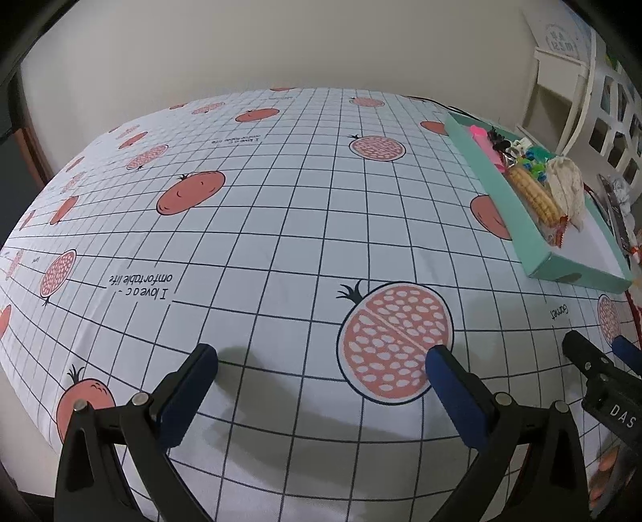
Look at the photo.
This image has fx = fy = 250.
Tell me if point (403, 329) is farther away than point (176, 113).
No.
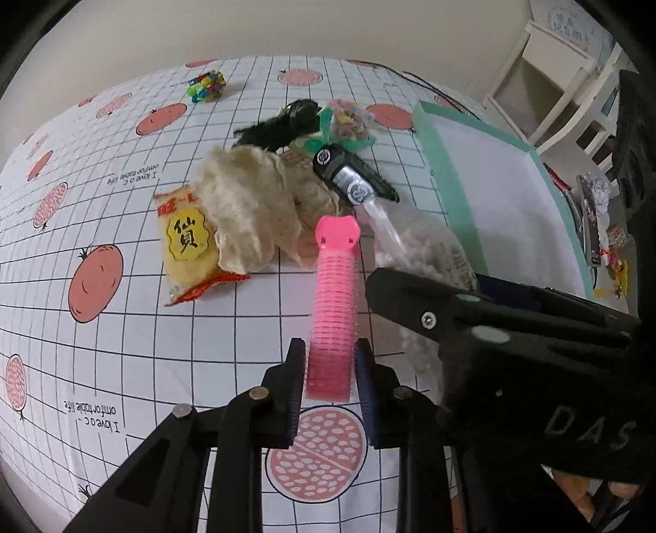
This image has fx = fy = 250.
Tell me if point (333, 293) is farther away than point (286, 264).
No.
